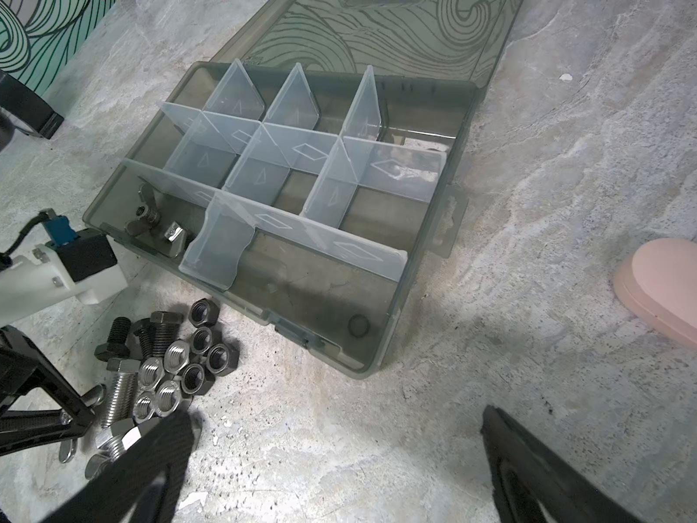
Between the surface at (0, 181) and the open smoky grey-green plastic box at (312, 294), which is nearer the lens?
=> The open smoky grey-green plastic box at (312, 294)
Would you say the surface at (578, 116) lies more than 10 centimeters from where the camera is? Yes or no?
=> Yes
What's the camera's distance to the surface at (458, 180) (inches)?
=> 9.3 inches
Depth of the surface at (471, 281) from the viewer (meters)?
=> 0.205 meters
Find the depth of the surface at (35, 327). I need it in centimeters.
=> 29.4 centimeters
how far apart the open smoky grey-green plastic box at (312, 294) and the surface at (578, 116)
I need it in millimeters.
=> 238 millimeters
